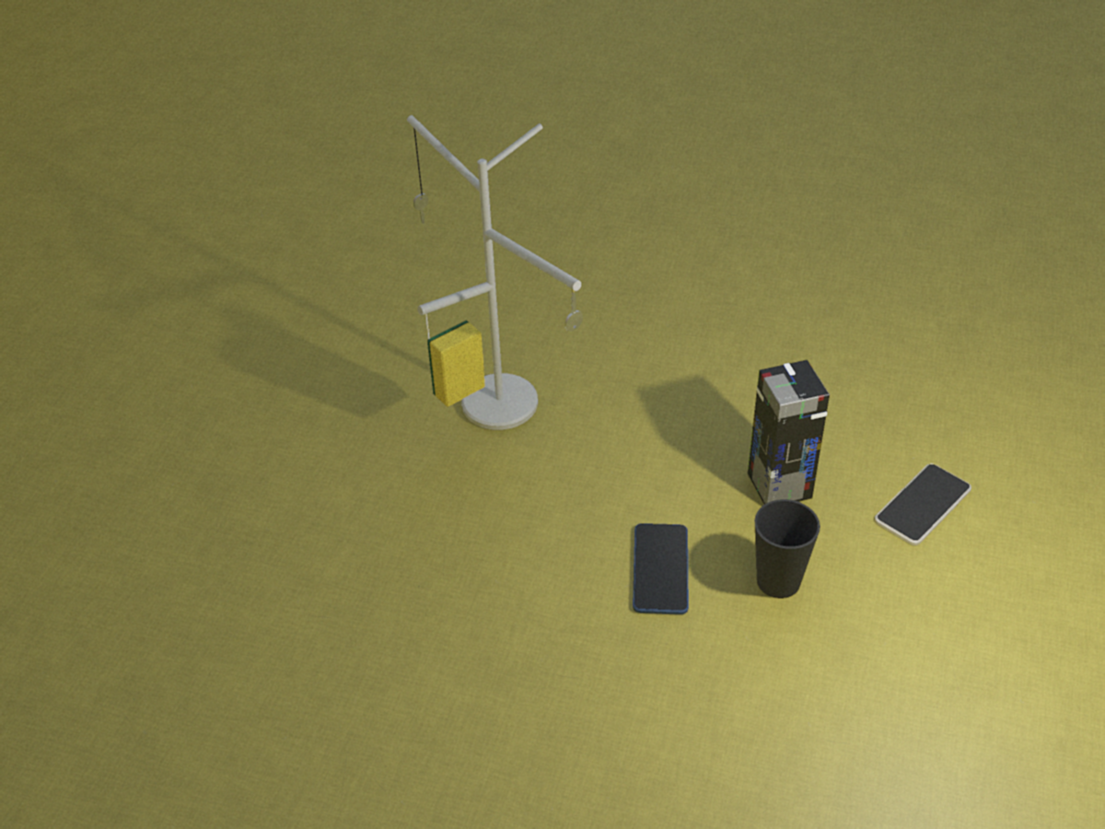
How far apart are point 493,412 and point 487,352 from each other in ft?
0.49

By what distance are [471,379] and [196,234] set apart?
0.72 metres

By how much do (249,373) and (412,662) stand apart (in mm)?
606

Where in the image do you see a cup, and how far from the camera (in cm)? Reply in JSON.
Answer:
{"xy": [784, 530], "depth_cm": 167.1}

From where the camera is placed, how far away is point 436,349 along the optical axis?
5.736ft

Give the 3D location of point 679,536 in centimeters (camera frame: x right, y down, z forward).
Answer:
(16.7, 16.1, 174.0)

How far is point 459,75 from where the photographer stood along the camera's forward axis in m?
2.62

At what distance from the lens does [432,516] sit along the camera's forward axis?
70.38 inches

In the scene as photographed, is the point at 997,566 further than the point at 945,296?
No

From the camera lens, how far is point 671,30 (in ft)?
8.95

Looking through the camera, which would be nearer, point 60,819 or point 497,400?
point 60,819

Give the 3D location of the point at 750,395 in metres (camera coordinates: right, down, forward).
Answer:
(0.291, -0.028, 1.941)

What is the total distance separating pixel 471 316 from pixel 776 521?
25.97 inches

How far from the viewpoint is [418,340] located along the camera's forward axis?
2.05m

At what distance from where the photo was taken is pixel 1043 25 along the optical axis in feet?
8.88

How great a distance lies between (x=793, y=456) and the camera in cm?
171.9

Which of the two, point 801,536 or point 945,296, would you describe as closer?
point 801,536

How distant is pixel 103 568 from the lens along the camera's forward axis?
173.6cm
